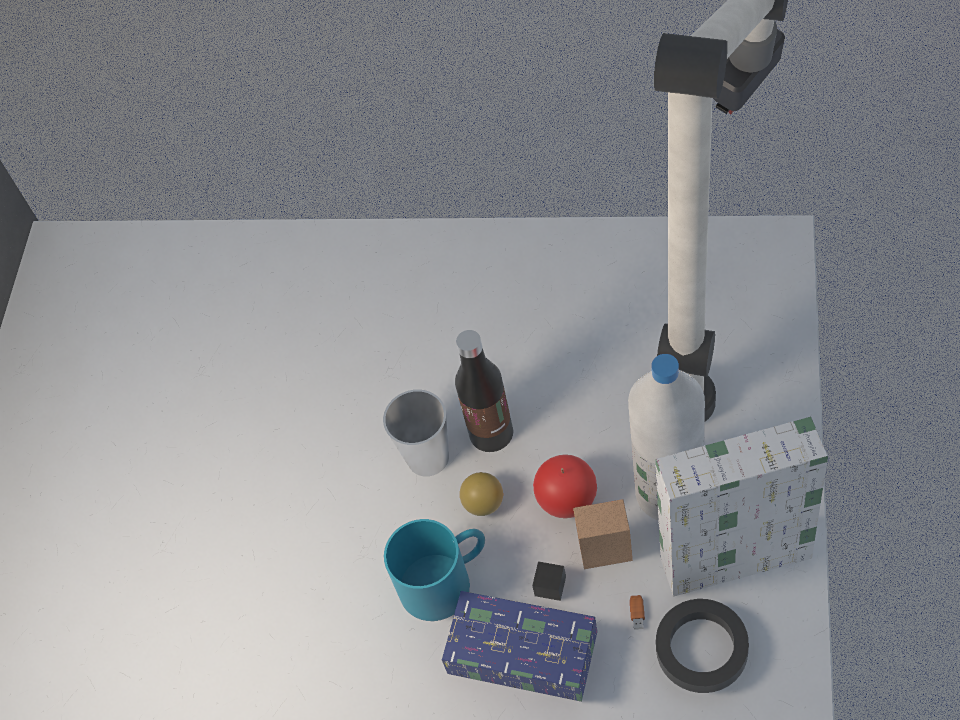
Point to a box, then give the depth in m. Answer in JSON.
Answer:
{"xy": [603, 534], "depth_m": 1.761}

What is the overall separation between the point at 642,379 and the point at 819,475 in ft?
0.738

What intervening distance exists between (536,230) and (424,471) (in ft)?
1.396

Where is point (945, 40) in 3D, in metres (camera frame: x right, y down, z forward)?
(1.065, -0.731, 3.334)

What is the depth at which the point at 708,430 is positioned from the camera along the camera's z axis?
1.921m

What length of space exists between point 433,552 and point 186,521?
0.344 metres

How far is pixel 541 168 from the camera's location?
10.781 ft

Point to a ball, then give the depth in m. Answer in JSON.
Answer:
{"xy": [481, 494], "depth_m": 1.854}

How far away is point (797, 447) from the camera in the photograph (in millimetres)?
1592

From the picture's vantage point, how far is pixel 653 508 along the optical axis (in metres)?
1.839

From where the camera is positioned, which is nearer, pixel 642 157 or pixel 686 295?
pixel 686 295

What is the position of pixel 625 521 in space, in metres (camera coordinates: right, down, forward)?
(0.176, 0.196, 1.766)

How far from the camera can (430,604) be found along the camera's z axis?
1.783 metres

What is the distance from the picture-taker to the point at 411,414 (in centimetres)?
191.6

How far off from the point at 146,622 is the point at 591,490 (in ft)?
1.960

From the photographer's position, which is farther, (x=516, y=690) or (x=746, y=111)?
(x=746, y=111)

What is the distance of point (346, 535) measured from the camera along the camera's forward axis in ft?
6.257

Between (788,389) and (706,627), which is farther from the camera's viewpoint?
(788,389)

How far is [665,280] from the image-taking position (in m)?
2.056
